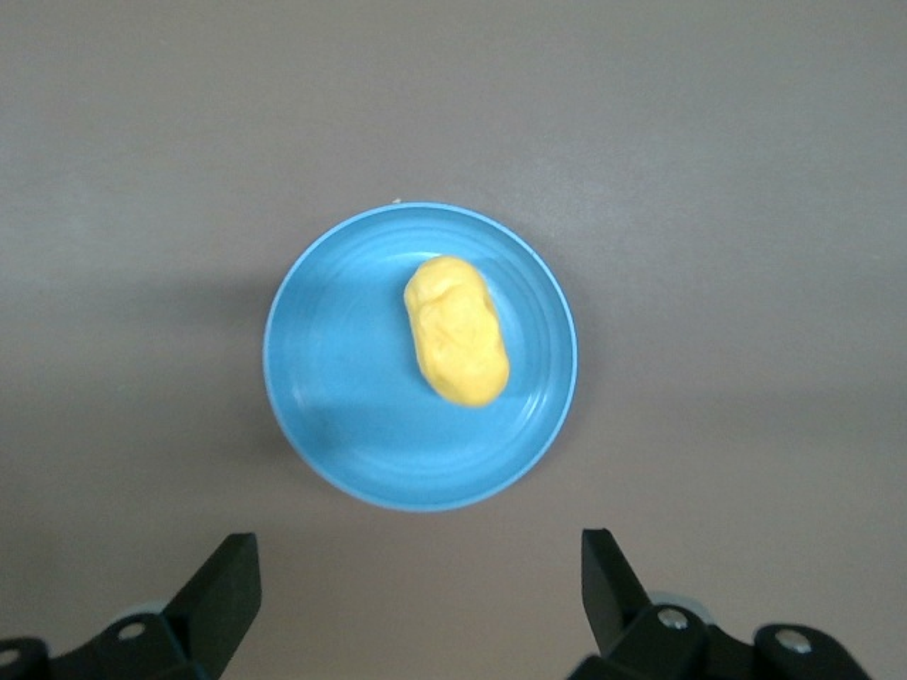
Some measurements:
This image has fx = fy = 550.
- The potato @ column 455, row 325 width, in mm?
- Around 50 mm, I'd say.
